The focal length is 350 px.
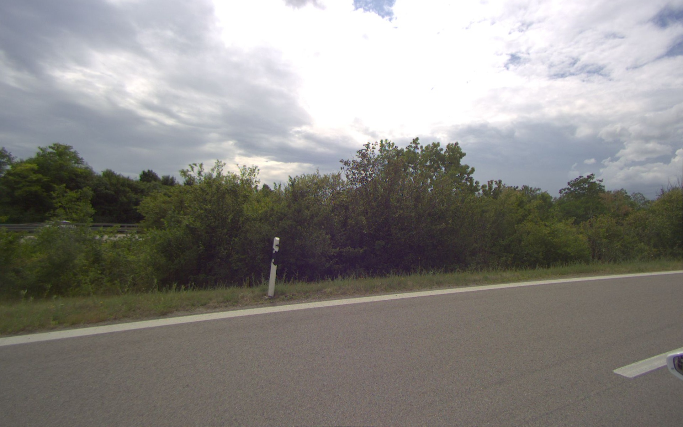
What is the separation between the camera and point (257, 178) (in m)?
15.1

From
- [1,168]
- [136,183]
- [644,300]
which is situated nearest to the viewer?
[644,300]

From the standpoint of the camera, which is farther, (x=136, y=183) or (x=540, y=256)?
(x=136, y=183)

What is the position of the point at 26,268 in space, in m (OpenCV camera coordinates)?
(-9.17, 1.44, 10.12)

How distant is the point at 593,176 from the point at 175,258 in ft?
266

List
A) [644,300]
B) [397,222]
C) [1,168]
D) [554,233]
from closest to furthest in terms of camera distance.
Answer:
[644,300], [397,222], [554,233], [1,168]

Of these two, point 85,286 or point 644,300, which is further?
point 85,286

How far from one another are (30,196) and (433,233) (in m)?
57.5

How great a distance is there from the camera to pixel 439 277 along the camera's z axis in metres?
8.26

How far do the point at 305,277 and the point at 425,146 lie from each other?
15247 millimetres

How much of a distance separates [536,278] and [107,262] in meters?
12.5

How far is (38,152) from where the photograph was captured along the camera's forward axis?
2021 inches

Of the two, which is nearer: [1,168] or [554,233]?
[554,233]

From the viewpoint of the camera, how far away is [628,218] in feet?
79.0

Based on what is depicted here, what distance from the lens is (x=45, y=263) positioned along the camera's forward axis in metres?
10.3

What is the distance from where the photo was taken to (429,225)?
13.6m

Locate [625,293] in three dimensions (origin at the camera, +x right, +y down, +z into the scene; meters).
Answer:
(5.81, 1.52, 7.22)

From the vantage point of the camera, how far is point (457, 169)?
2181cm

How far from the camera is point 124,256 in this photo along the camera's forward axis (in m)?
11.0

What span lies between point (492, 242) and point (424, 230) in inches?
292

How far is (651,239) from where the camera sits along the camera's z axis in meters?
22.7

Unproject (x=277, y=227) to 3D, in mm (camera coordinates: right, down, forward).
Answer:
(-2112, 339, 11076)

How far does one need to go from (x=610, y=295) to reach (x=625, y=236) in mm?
16466
